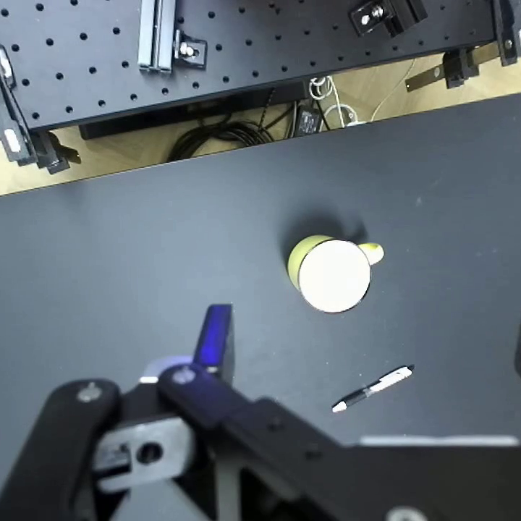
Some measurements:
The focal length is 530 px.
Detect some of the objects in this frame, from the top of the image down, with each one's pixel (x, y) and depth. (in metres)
1. black power adapter: [308, 122]; 1.375 m
2. yellow mug: [332, 275]; 0.661 m
3. black and white pen: [401, 373]; 0.800 m

